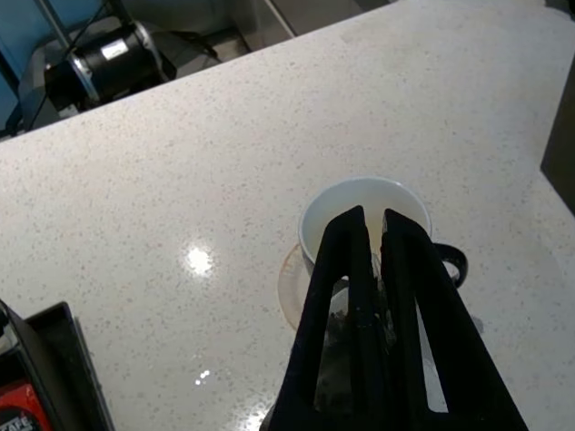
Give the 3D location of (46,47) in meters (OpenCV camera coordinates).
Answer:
(-0.683, -0.477, 1.784)

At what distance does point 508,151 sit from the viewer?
1.809ft

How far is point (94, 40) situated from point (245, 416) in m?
1.142

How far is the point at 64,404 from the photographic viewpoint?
0.417 m

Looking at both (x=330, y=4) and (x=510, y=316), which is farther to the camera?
(x=330, y=4)

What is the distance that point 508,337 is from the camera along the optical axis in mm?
444

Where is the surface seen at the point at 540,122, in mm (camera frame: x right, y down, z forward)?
(244, -90, 567)

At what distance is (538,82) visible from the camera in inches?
23.51

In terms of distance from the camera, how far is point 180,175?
1.935 ft

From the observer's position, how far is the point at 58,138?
0.647 meters

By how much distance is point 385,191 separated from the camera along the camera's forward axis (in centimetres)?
43.0

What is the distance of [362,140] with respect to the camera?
0.585 meters

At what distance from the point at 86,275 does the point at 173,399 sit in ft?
0.490

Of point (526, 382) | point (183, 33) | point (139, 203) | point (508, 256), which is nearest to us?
point (526, 382)

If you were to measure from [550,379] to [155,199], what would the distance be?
14.94 inches

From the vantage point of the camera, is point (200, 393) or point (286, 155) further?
point (286, 155)

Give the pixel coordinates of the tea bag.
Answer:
(336, 353)

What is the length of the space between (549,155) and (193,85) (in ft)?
1.228
